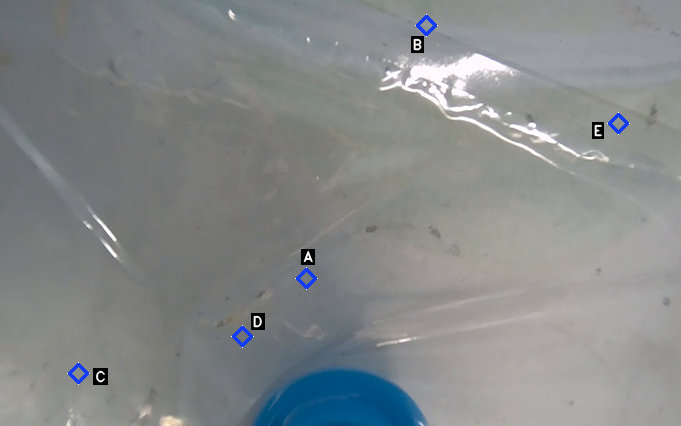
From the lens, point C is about 98 millimetres away.
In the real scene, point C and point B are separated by 142 millimetres, point to point.
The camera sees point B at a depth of 112 millimetres.
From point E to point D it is 141 millimetres.
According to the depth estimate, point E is 119 millimetres from the camera.
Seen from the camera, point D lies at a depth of 103 millimetres.
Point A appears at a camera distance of 106 millimetres.
